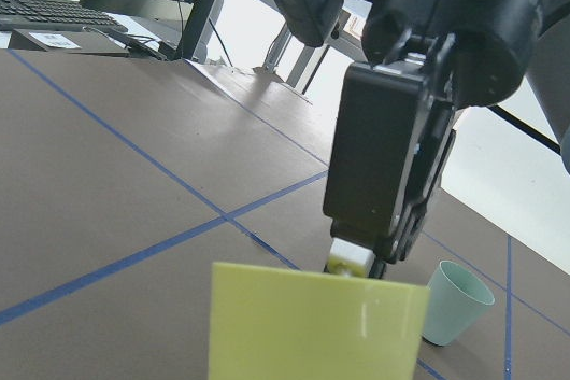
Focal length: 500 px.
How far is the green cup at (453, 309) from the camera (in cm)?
58.6
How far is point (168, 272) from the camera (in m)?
0.473
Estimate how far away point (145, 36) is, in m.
1.288
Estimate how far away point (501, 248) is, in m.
1.122
